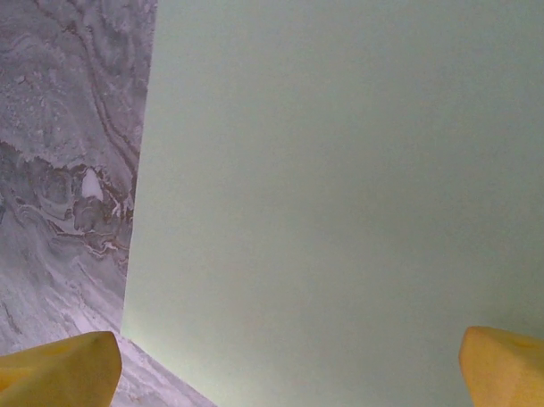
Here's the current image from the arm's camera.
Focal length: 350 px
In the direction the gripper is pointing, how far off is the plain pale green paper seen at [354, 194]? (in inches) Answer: around 1.7 inches
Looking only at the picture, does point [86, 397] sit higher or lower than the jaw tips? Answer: lower
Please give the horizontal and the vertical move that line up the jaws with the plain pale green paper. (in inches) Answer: 0.9 inches to the right, 1.1 inches up
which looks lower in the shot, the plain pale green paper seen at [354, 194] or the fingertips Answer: the fingertips
